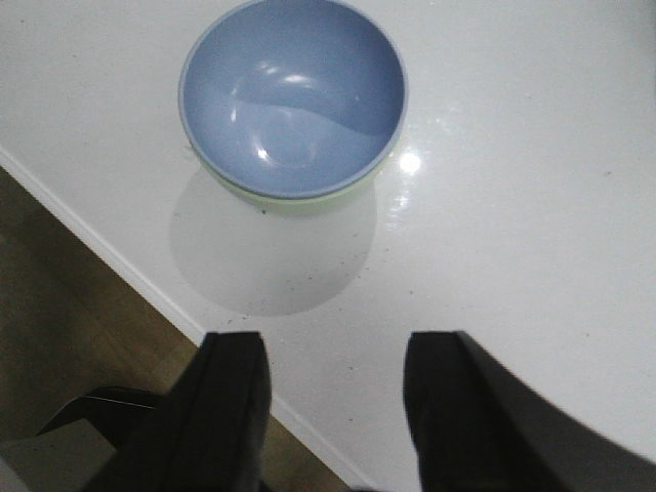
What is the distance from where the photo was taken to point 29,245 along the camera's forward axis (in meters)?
1.165

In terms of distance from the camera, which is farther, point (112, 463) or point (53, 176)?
point (53, 176)

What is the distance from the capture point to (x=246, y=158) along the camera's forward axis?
335 millimetres

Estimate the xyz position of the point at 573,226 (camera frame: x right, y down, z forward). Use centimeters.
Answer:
(16.8, -0.6, 34.4)

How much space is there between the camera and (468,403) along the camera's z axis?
3.53 inches

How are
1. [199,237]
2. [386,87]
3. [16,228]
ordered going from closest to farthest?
[386,87]
[199,237]
[16,228]

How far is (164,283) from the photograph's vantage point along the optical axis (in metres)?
0.327

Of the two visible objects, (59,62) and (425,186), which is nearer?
(425,186)

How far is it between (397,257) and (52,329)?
100.2 cm

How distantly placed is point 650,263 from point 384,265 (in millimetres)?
173

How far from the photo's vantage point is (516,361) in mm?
307

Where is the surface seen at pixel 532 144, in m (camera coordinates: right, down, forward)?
(0.152, -0.066, 0.371)

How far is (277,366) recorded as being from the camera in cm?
30.6

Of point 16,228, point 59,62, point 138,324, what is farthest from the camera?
point 16,228

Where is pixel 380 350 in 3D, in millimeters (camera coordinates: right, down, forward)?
(34, 71, 310)

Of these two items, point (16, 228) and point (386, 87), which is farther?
point (16, 228)

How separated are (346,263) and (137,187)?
156 millimetres

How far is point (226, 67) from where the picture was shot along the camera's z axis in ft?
1.066

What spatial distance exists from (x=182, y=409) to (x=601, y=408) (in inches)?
11.39

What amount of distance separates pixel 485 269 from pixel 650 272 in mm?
106

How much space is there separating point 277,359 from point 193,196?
0.420 ft

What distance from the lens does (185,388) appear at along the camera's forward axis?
0.298 feet

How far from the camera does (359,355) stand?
30.8 centimetres
